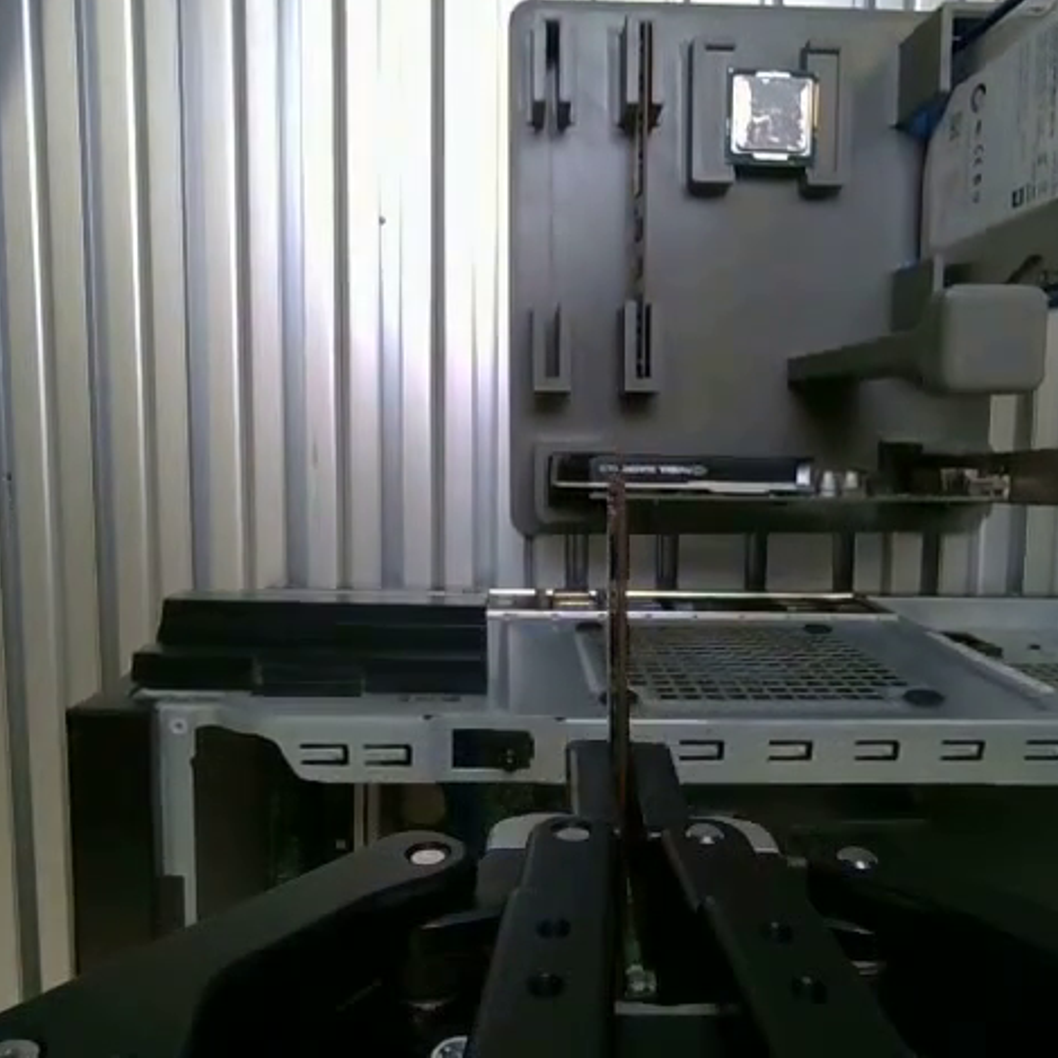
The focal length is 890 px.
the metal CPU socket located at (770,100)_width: 0.034 metres.
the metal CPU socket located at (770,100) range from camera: 0.348 metres.
